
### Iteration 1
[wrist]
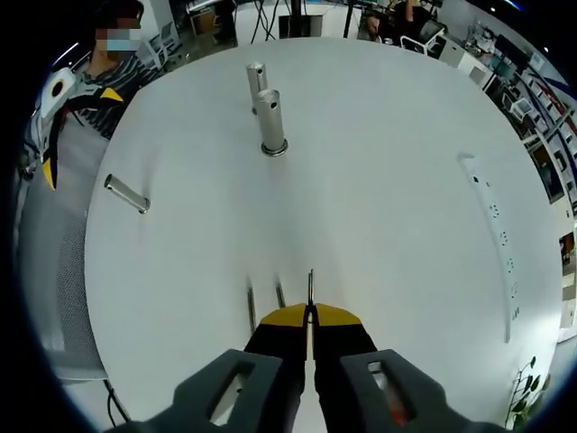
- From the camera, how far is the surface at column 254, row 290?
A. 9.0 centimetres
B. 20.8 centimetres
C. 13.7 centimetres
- C
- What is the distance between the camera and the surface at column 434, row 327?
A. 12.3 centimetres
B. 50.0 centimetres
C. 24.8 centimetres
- A

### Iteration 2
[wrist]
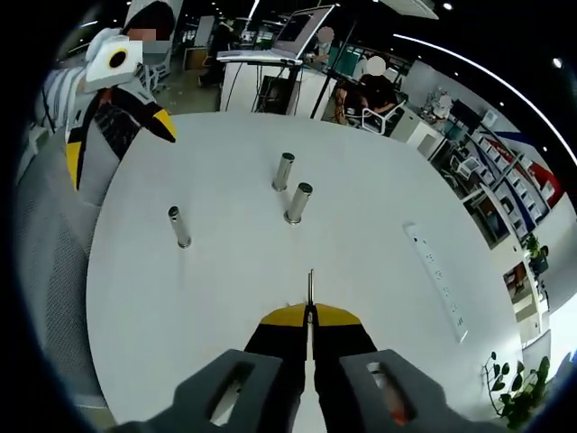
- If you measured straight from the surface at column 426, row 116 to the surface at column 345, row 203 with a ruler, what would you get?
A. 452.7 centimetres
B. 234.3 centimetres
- A
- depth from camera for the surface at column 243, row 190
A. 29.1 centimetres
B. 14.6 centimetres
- A
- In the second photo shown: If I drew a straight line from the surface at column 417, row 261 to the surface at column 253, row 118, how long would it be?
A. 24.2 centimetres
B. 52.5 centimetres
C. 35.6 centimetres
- B
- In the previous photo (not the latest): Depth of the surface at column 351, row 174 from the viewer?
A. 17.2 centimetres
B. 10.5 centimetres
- A
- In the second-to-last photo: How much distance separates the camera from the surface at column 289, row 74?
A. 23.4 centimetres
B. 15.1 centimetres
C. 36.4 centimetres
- A
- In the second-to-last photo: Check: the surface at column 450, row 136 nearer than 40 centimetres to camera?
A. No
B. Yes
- B
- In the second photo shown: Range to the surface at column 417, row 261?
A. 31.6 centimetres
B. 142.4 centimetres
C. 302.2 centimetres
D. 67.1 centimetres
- A
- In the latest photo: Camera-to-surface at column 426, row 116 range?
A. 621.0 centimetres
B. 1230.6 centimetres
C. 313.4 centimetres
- C
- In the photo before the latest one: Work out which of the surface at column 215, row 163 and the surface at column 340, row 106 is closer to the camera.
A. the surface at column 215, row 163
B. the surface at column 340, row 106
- A
